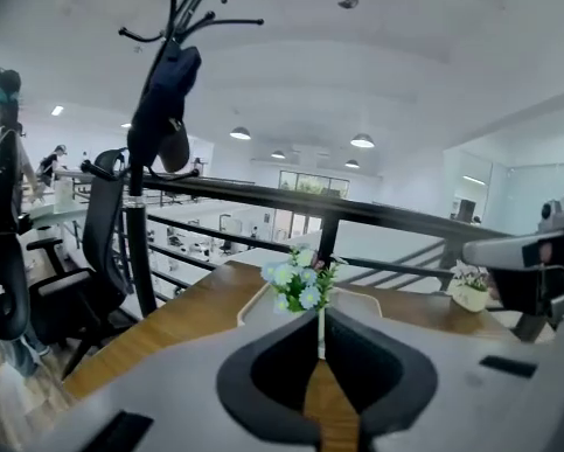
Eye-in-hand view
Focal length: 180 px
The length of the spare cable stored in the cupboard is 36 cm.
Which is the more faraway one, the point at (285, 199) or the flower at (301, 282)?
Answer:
the point at (285, 199)
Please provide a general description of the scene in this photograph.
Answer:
The photograph shows a bright indoor space with white walls, hanging lamps and a dark railing that overlooks a lower area. A wooden surface in front of the railing holds a tray and flowers, and the gripper is visible in the foreground. On the left are a dark office chair and a stand with dark items hanging from it.
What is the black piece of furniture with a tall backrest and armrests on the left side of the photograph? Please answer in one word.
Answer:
Chair
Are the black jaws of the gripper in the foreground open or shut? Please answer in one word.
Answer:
Open
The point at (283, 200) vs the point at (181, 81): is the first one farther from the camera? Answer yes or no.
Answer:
yes
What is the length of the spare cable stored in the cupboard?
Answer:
The spare cable stored in the cupboard is 36 cm long.
